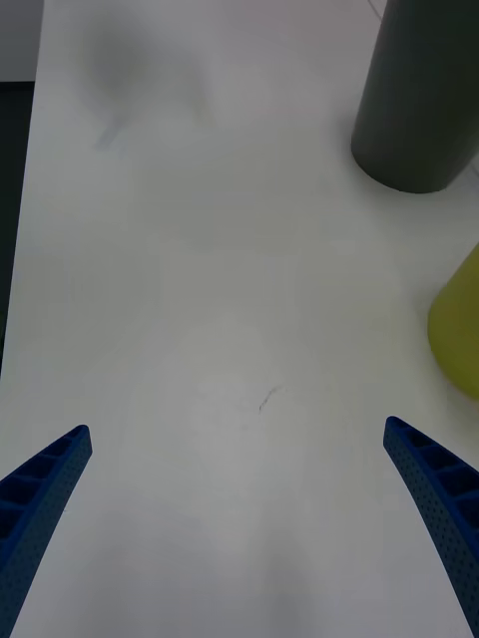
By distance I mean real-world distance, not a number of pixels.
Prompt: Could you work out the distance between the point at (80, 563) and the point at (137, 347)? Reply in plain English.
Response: The 3D distance between the point at (80, 563) and the point at (137, 347) comes to 183 mm.

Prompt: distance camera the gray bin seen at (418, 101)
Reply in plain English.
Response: The camera sees the gray bin seen at (418, 101) at a depth of 413 mm.

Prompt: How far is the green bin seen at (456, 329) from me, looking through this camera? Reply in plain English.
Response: From the lens, the green bin seen at (456, 329) is about 370 mm away.

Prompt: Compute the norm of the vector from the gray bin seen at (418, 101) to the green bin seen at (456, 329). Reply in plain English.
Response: From the gray bin seen at (418, 101) to the green bin seen at (456, 329) it is 248 mm.

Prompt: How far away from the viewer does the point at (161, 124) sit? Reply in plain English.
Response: The point at (161, 124) has a depth from the camera of 543 mm.

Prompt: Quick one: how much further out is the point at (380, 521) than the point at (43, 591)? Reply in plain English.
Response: From the camera, the point at (380, 521) is more distant than the point at (43, 591) by 47 mm.

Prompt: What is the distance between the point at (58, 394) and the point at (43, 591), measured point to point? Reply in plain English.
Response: Between the point at (58, 394) and the point at (43, 591), the distance is 149 mm.

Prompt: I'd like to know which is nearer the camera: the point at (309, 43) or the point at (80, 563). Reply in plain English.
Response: Between the point at (309, 43) and the point at (80, 563), the one more in the foreground is the point at (80, 563).

